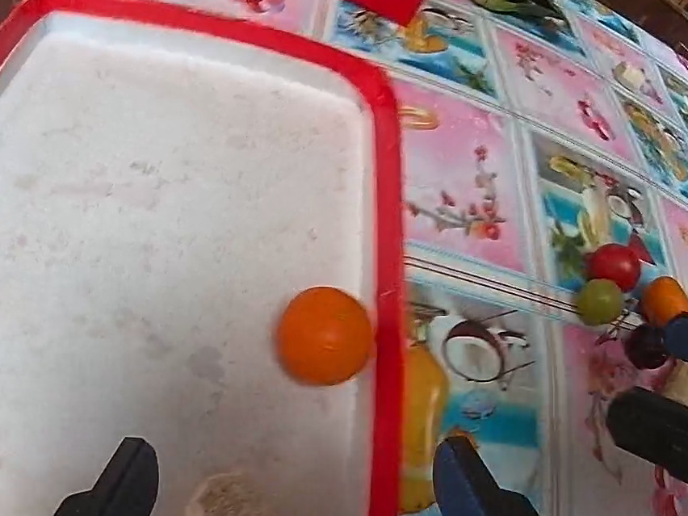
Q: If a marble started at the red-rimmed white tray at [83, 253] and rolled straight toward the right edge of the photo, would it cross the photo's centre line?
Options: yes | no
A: yes
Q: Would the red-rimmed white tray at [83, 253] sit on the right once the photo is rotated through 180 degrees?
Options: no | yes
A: yes
